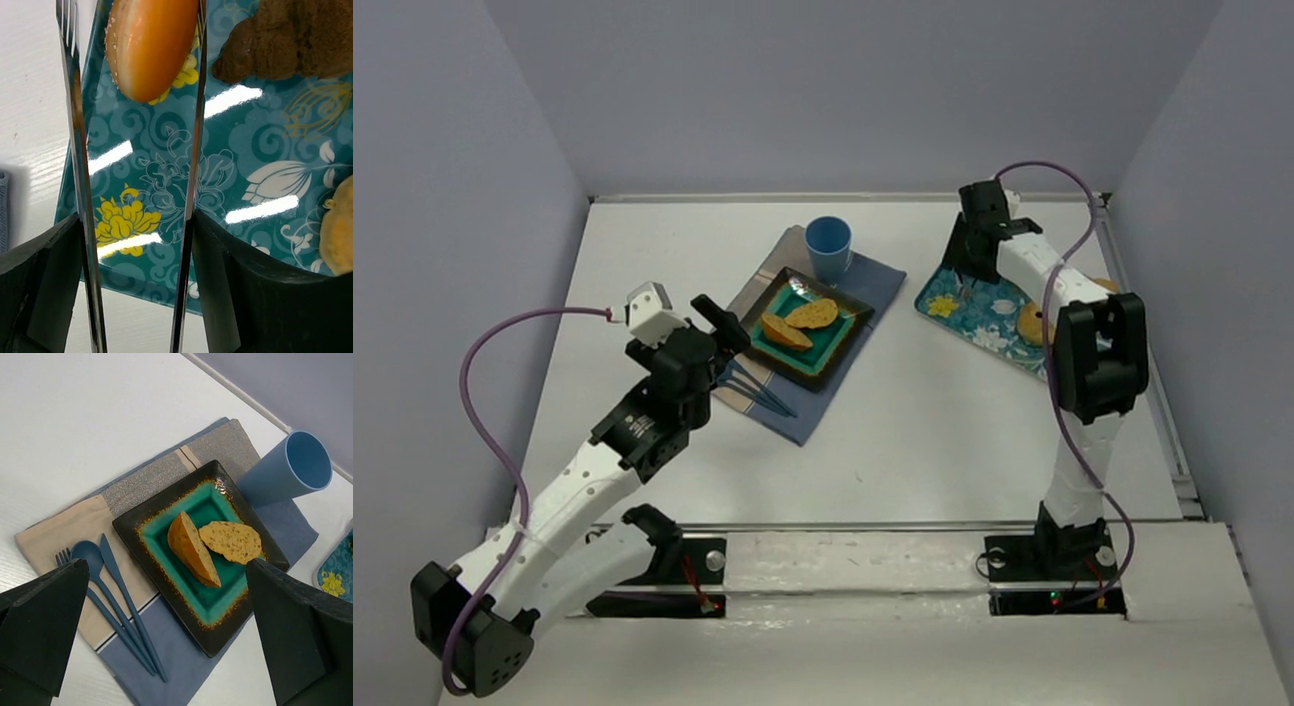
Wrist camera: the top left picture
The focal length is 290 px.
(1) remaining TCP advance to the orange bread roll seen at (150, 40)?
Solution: Around 7.1 cm forward.
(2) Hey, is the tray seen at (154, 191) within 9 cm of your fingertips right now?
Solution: yes
